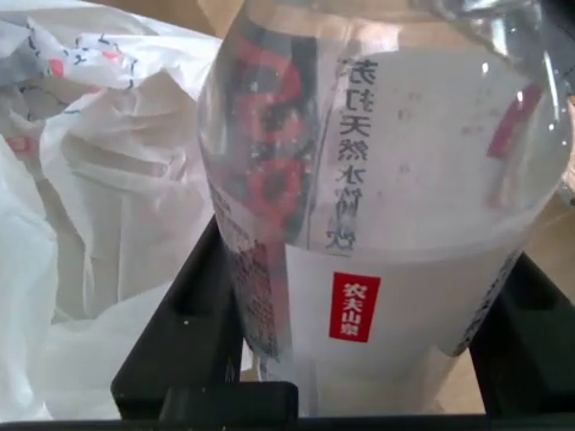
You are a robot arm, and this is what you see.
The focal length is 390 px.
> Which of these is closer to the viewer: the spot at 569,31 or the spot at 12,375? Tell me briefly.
The spot at 12,375.
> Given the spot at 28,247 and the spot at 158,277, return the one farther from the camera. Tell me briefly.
The more distant is the spot at 158,277.
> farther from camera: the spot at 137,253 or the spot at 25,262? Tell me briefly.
The spot at 137,253 is deeper.
